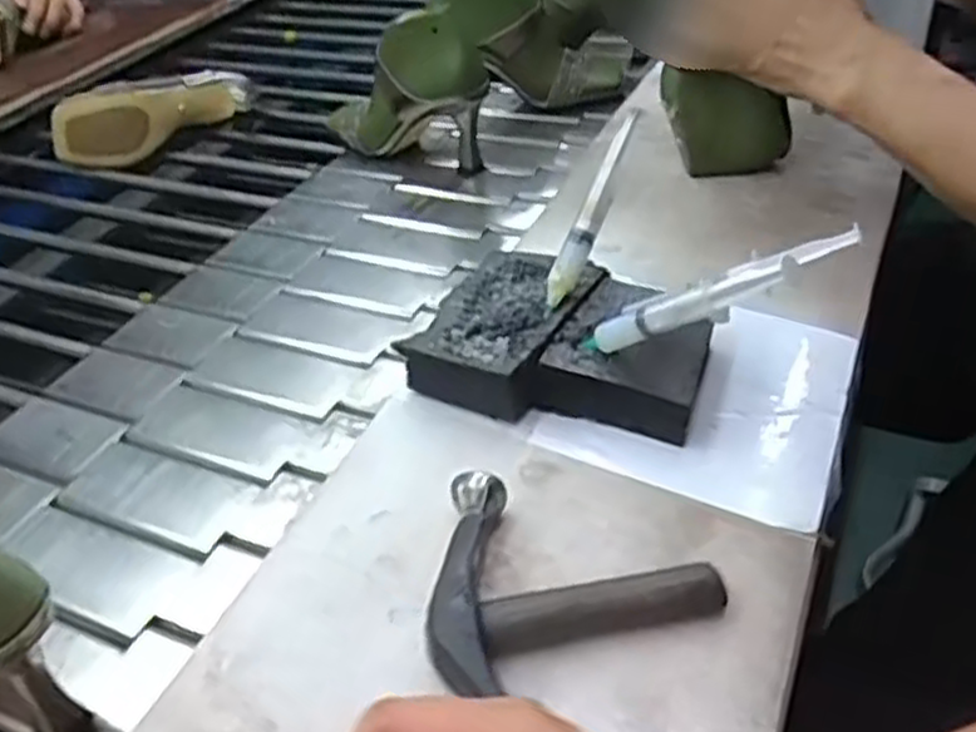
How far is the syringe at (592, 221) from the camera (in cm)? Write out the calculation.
Edges: (639, 111), (549, 307)
Actual span ≈ 13.2 cm
Apparent span = √((639 − 549)² + (307 − 111)²) = 216 px
Focal length ≈ 900 px
Depth = focal length × actual span ÷ apparent span = 900 × 13.2 ÷ 216 = 55.0 cm
